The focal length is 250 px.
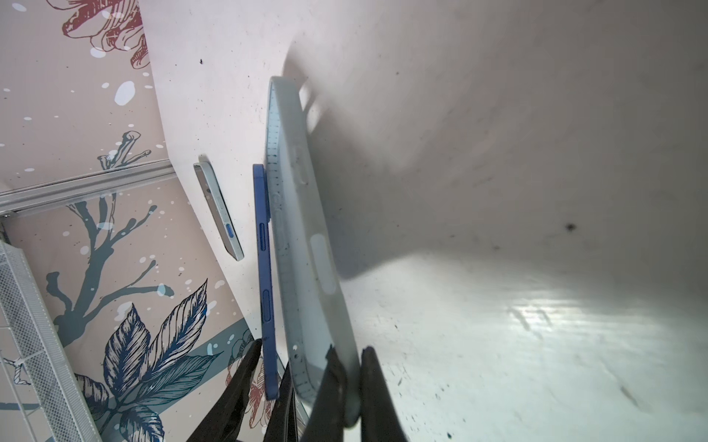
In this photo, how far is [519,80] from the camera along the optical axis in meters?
0.07

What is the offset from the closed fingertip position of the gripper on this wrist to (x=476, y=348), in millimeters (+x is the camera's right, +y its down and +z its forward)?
(55, 4, 15)

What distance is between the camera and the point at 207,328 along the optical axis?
67.5cm

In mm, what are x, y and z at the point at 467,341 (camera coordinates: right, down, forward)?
(51, 53, 112)

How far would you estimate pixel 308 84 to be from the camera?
0.426 ft

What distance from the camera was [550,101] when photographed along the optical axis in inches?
2.48

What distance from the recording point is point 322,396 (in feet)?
0.23

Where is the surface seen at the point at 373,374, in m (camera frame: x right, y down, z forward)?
(0.006, 0.045, 0.077)

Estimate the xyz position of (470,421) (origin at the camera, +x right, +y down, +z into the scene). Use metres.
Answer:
(0.061, 0.099, 0.129)

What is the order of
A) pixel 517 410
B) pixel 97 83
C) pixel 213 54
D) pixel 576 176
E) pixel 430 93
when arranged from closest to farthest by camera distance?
1. pixel 576 176
2. pixel 430 93
3. pixel 517 410
4. pixel 213 54
5. pixel 97 83

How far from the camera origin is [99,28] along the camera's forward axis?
363mm

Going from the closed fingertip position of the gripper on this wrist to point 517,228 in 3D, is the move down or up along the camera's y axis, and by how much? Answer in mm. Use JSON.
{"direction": "up", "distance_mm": 47}

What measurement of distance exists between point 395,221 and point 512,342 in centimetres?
6.4

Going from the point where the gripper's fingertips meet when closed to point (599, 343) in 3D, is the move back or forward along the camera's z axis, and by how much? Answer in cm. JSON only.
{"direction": "back", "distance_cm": 2.1}

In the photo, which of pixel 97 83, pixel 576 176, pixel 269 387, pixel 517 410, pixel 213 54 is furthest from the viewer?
pixel 97 83

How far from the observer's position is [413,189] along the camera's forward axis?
104 mm

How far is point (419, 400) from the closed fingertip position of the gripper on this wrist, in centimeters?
9.7

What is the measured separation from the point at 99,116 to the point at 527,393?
2.408ft

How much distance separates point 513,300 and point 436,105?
0.07 meters

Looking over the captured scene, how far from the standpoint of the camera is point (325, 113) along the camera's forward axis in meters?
0.13

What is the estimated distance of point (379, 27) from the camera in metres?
0.09

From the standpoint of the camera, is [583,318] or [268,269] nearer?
[583,318]

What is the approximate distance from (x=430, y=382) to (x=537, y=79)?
0.477 ft

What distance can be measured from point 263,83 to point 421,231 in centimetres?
13.7

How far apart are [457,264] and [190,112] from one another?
381 mm

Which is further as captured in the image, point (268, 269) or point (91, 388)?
point (91, 388)

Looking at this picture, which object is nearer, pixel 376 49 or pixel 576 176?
pixel 576 176
